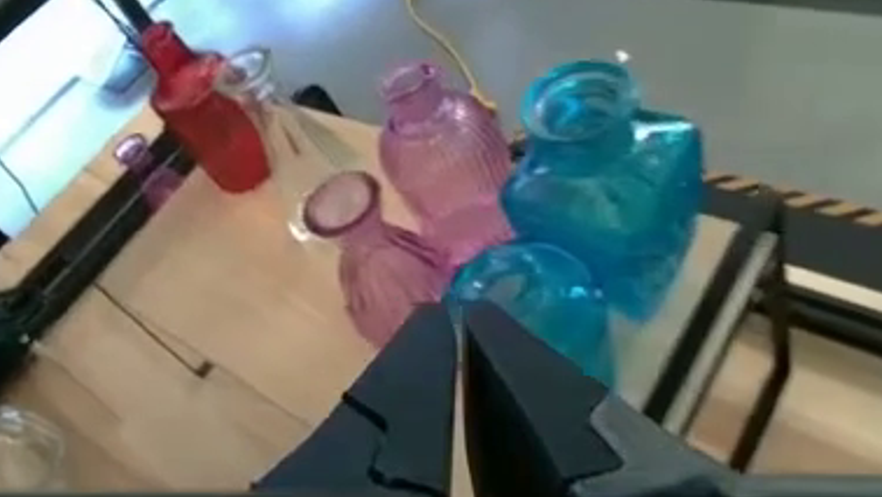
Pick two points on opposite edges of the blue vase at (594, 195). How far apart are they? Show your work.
Real span ≈ 6.8 cm
Endpoints: (558, 245), (657, 113)
Apparent span = √((657 − 558)² + (245 − 113)²) = 165 px
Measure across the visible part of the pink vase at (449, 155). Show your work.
Real span ≈ 5.8 cm
Endpoints: (398, 189), (498, 125)
Apparent span = √((498 − 398)² + (189 − 125)²) = 119 px
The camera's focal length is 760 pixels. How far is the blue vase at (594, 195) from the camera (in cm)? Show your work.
Depth = focal length × real span / apparent span = 760 × 6.8 / 165 = 31.3 cm
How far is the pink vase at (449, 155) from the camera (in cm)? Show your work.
Depth = focal length × real span / apparent span = 760 × 5.8 / 119 = 37.0 cm
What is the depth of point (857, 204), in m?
1.435
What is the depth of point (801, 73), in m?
1.688
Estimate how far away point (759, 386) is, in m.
0.469
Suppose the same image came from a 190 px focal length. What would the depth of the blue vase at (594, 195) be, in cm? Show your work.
Depth = focal length × real span / apparent span = 190 × 6.8 / 165 = 7.8 cm
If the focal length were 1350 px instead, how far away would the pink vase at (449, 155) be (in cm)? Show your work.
Depth = focal length × real span / apparent span = 1350 × 5.8 / 119 = 65.8 cm
